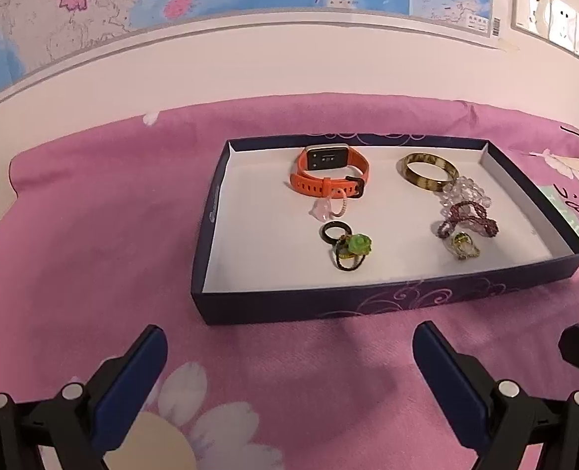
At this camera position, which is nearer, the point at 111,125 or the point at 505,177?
the point at 505,177

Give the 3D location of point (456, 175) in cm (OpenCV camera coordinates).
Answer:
(16.9, -6.1, 27.2)

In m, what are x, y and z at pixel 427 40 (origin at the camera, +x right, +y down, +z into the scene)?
(0.181, -0.256, 0.311)

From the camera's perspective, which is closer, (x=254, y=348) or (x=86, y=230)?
(x=254, y=348)

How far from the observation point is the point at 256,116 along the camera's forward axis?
13.79 inches

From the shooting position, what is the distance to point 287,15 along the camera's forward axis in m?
0.289

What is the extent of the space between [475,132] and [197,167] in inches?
15.27

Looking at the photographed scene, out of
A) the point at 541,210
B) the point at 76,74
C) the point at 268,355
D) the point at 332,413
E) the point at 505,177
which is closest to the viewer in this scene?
the point at 332,413

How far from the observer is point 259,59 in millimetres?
324

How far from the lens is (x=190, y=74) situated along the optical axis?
0.325 meters

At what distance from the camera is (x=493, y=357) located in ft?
0.472

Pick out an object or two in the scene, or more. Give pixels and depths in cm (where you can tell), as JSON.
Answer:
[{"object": "shallow box", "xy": [386, 301], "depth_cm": 16.5}, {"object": "orange watch", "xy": [329, 172]}, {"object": "small gold ring", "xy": [462, 245]}, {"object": "small pink charm", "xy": [323, 211], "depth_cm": 23.8}, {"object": "green flower ring", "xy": [359, 245]}, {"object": "brown-and-yellow bangle", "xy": [430, 170]}]

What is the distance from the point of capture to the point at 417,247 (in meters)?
0.213

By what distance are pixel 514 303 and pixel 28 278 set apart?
398 millimetres

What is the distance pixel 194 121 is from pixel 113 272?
220 millimetres

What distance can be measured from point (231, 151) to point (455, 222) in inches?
8.60

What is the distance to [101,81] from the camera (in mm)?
307

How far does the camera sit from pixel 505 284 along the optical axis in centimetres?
16.6
